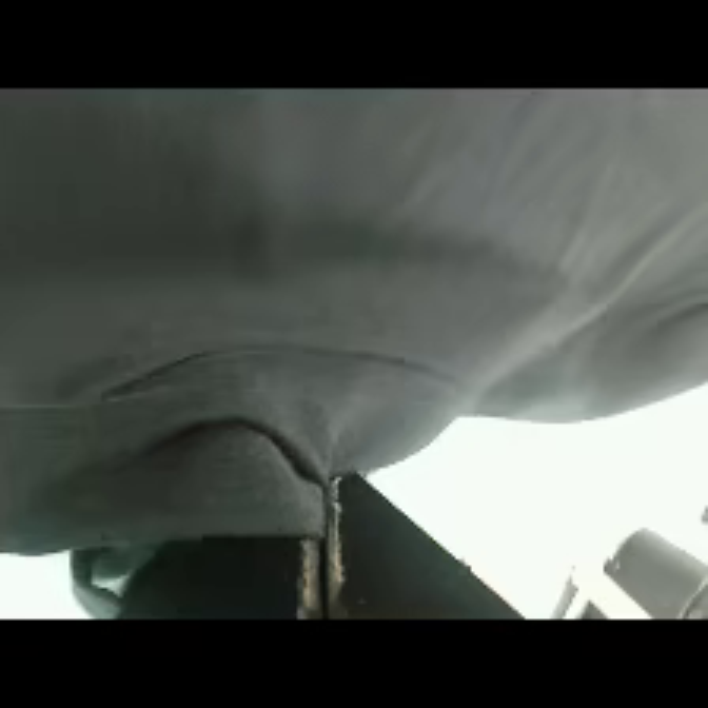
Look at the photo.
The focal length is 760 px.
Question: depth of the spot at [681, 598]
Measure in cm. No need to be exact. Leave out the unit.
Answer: 59

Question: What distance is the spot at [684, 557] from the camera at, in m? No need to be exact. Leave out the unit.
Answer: 0.63

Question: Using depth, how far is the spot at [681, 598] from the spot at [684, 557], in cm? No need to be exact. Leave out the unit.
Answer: 5

